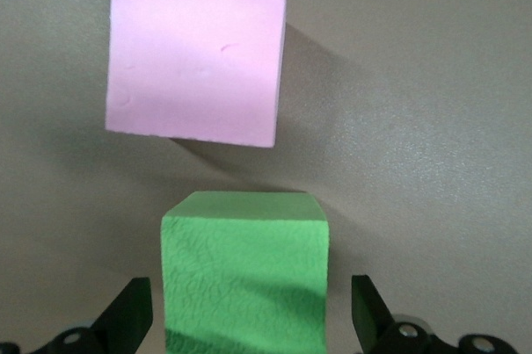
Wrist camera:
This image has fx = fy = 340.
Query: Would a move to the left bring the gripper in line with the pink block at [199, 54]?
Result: yes
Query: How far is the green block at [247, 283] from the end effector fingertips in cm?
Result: 5.0
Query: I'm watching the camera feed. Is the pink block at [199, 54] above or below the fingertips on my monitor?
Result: above
